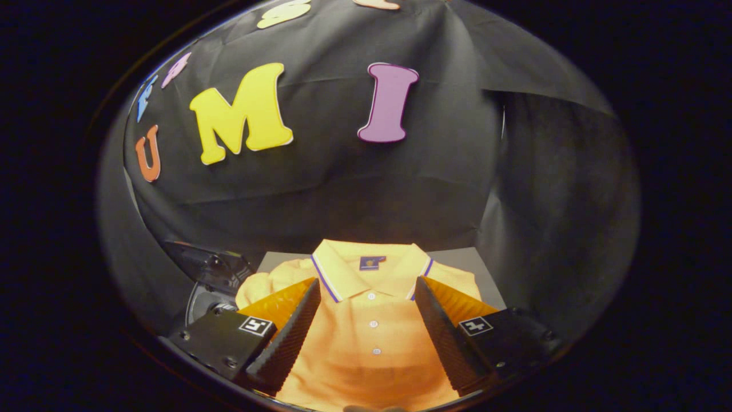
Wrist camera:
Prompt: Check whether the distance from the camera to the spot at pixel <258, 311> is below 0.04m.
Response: no

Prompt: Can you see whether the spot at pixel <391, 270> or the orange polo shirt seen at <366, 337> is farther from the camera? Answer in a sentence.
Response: Between the spot at pixel <391, 270> and the orange polo shirt seen at <366, 337>, the greater distance from the camera belongs to the spot at pixel <391, 270>.

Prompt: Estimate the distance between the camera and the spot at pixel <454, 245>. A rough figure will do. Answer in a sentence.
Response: From where the picture was taken, the spot at pixel <454, 245> is about 0.63m away.

